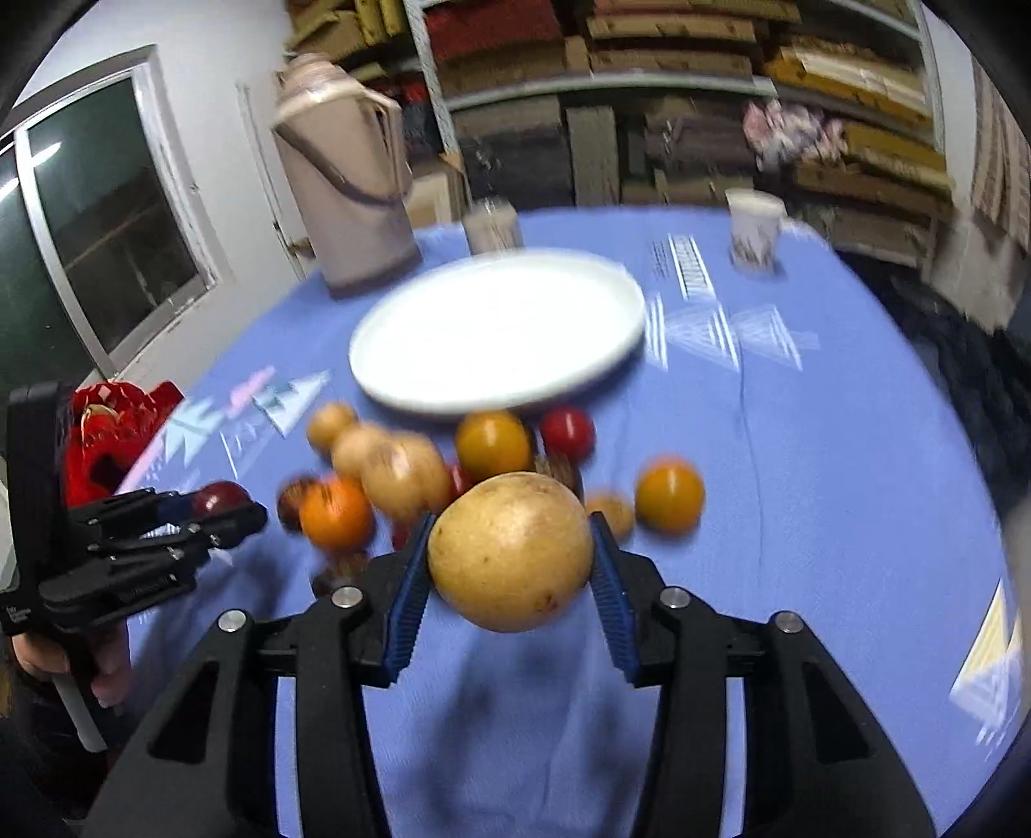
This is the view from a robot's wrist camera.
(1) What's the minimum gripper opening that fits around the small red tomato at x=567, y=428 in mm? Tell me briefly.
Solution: Just about 32 millimetres.
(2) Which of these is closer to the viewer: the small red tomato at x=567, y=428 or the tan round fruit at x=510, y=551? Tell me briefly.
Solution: Should be the tan round fruit.
